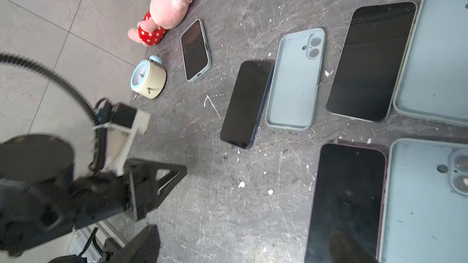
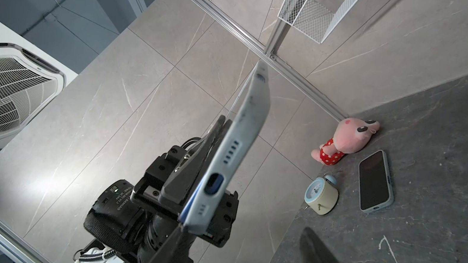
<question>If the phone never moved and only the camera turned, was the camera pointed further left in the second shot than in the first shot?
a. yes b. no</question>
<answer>a</answer>
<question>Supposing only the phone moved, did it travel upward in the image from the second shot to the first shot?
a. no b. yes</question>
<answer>b</answer>
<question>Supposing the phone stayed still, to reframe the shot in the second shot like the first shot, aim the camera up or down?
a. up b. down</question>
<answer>b</answer>
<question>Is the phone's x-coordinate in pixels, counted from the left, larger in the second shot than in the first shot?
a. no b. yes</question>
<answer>b</answer>
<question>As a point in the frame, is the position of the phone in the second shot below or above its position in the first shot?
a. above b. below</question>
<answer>b</answer>
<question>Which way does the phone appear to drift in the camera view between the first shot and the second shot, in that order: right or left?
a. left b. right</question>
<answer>b</answer>
